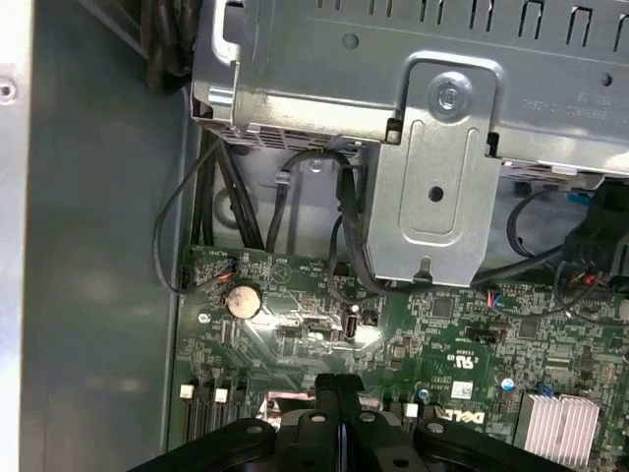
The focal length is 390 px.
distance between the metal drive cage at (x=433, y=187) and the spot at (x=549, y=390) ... 184 mm
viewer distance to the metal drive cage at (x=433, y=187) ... 152 mm
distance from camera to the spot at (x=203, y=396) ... 230 mm
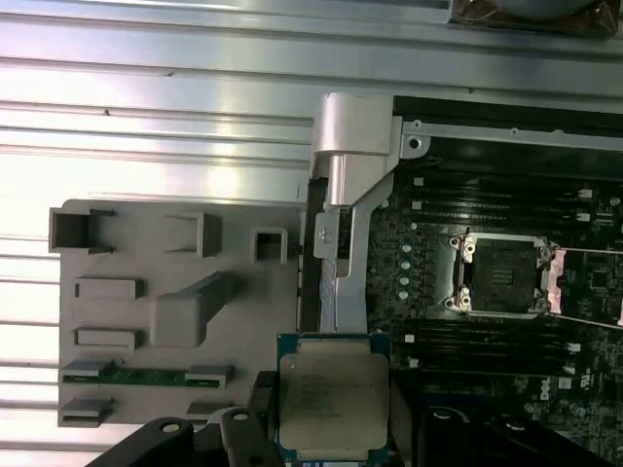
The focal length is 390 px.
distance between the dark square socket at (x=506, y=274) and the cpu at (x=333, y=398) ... 261 mm
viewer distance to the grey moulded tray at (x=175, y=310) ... 216 mm
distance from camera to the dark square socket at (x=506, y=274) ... 347 mm
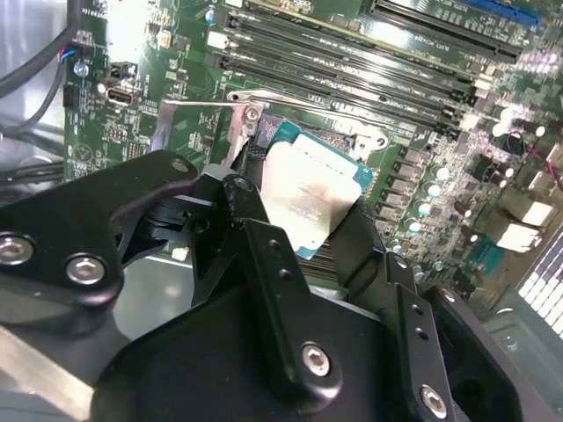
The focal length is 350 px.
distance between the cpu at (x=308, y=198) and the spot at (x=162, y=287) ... 130 mm
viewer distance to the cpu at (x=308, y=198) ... 150 mm
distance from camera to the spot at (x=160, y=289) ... 225 mm
